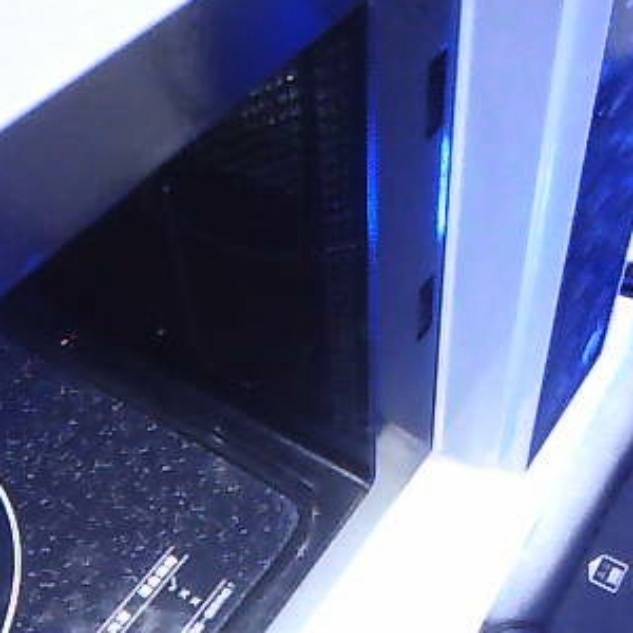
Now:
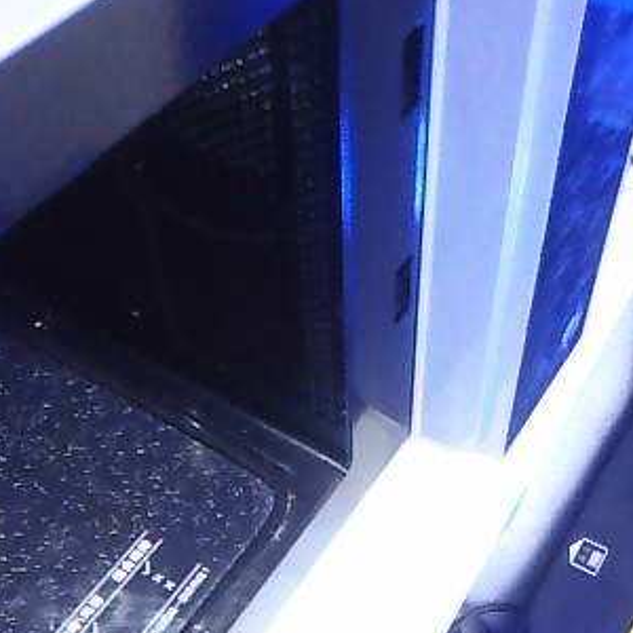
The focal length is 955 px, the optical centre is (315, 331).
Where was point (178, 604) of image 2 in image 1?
[204, 620]
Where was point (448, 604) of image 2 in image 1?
[468, 622]
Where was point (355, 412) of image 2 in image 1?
[378, 429]
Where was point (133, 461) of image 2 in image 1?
[159, 477]
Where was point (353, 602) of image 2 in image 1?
[376, 618]
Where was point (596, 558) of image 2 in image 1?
[615, 574]
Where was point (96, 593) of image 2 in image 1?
[123, 609]
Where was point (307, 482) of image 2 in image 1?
[330, 498]
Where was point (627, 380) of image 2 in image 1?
out of view
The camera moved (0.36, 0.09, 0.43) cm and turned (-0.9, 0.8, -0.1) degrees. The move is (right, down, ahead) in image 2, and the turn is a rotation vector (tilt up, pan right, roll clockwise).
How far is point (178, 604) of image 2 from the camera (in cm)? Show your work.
In image 1: (204, 620)
Lens distortion: small
With the camera's turn undone = (204, 620) rotated by (0.9, -0.8, 0.1) degrees = (191, 604)
Parallax in x = 191 - 178 = 13 px
Pixels from centre = 191 - 315 = -124 px
Depth = (focal length * move right - pixels from centre * move ahead) / parallax = (955 * 0.36 - (-124) * 0.43) / 13 = (343.8 - (-53.32)) / 13 = 397.12 / 13 = 30.5 cm
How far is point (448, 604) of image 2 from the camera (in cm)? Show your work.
In image 1: (468, 622)
Lens distortion: small
With the camera's turn undone = (468, 622) rotated by (0.9, -0.8, 0.1) degrees = (453, 605)
Parallax in x = 453 - 448 = 5 px, too small to triangulate
Depth by eye: about 35.9 cm
